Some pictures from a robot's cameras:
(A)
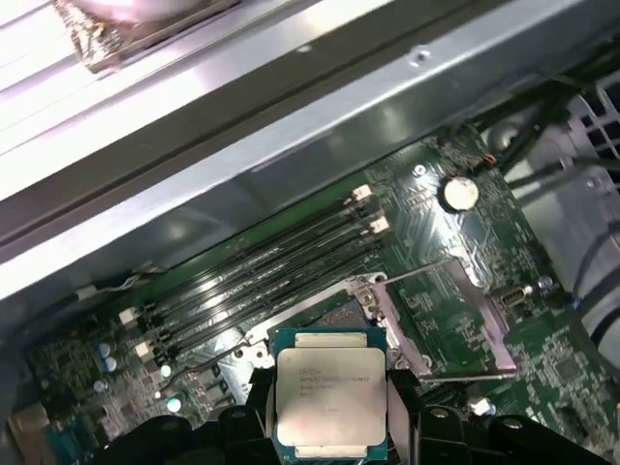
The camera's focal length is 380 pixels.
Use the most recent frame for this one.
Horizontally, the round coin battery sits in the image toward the right.
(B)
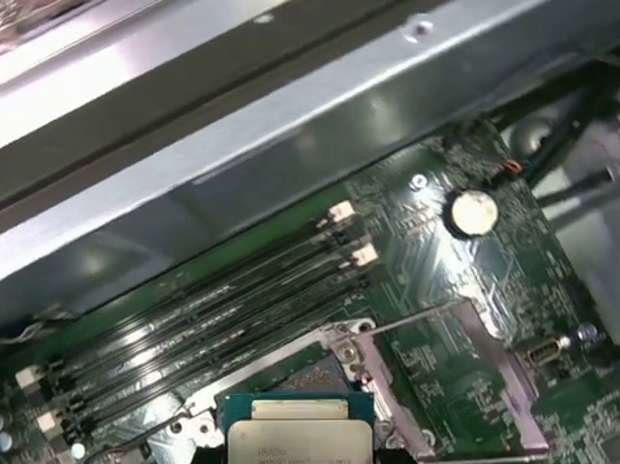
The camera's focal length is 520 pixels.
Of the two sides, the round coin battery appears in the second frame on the right.
